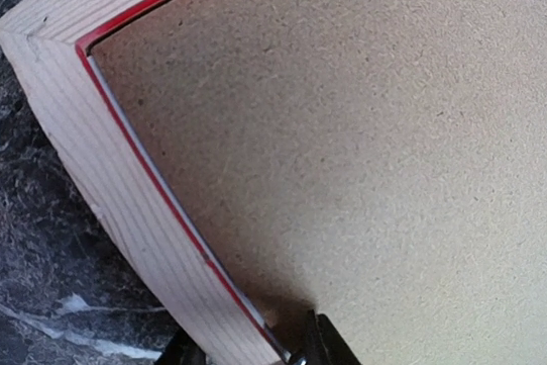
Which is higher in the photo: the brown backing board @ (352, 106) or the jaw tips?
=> The brown backing board @ (352, 106)
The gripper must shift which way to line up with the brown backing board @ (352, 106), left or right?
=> Right
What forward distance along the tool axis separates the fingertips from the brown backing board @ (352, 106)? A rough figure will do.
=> 2 cm
